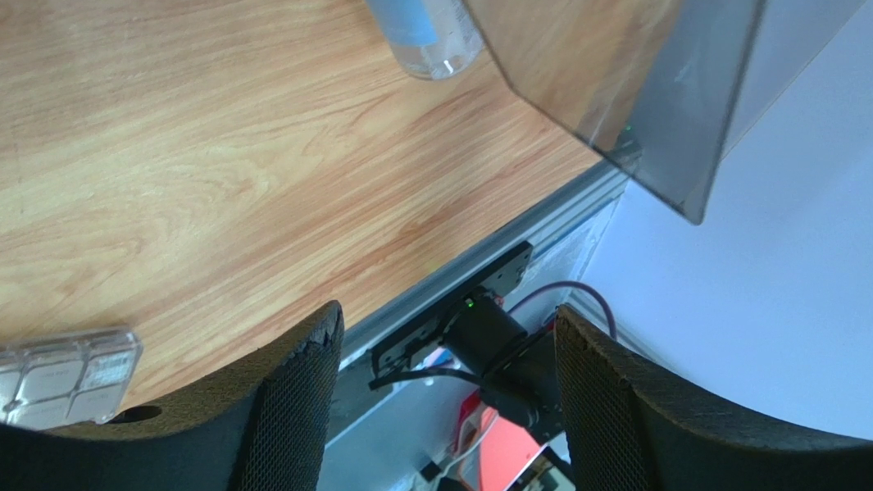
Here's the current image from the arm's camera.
**Question:** If the gripper drifted off the palette @ [29, 375] and ended up over the bottle @ [411, 6], which way did it drift, right or left?
**Answer:** right

**Question:** Of the bottle @ [411, 6] or the palette @ [29, 375], which one would someone be wrong to call the one on the right in this photo?
**Answer:** the palette

